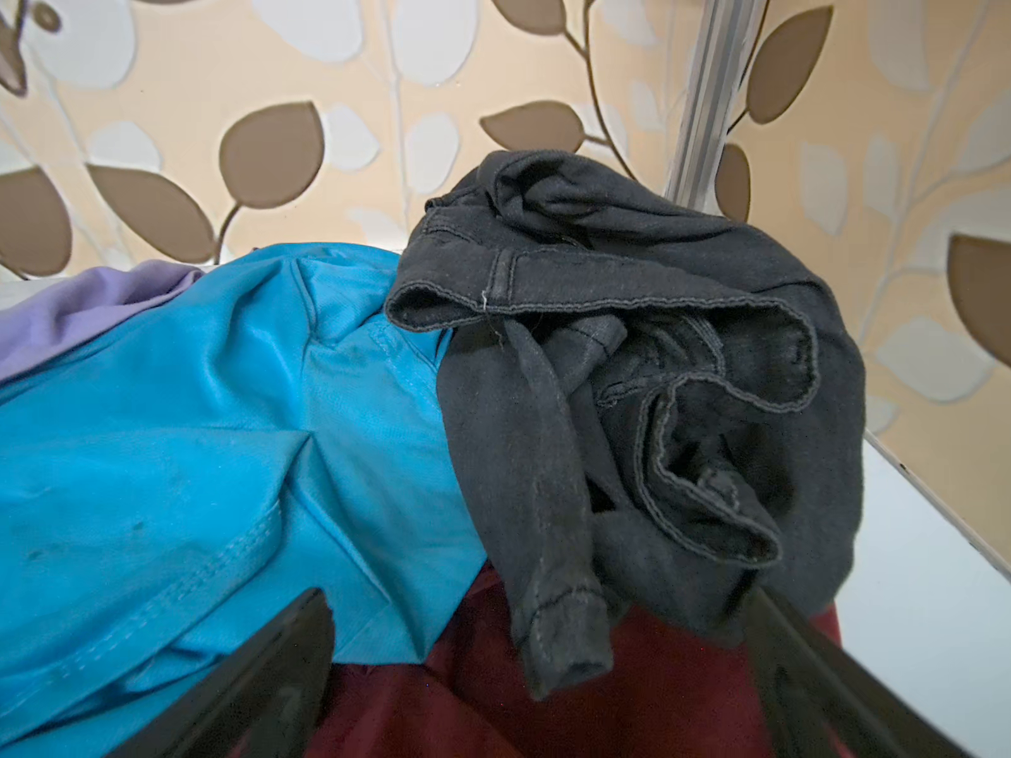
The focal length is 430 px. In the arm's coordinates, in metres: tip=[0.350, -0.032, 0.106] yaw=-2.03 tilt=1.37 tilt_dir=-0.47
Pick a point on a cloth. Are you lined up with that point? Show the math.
Cloth: at (690, 311)
Going straight down, the gripper lands at: (530, 641)
Error right in the image ~ 0.068 m
Error up in the image ~ 0.113 m
Image right, in the arm's axes = (cos(yaw), sin(yaw)) = (cos(-2.03), sin(-2.03)) = (-0.443, -0.896)
Image up, in the arm's axes = (-sin(yaw), cos(yaw)) = (0.896, -0.443)
Move = error right * image right + error up * image up = 0.068 * (-0.443, -0.896) + 0.113 * (0.896, -0.443) = (0.071, -0.111) m
Target = tip + move = (0.350, -0.032) + (0.071, -0.111) = (0.421, -0.143) m
Length of the move = sqrt(0.071**2 + (-0.111)**2) = 0.132 m
Lined up (within 0.02 m)? 0.132 >= 0.02, so no
